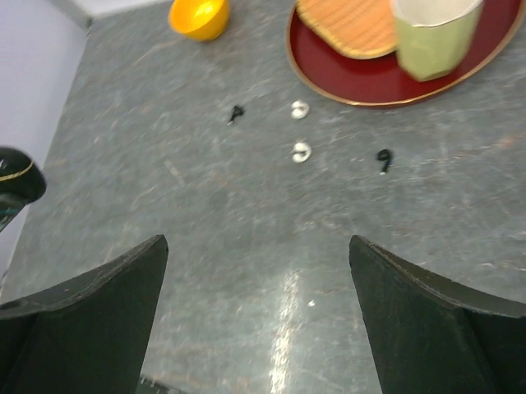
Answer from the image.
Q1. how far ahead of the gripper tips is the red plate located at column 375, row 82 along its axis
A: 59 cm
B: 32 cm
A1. B: 32 cm

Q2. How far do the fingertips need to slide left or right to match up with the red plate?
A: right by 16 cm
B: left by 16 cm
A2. A: right by 16 cm

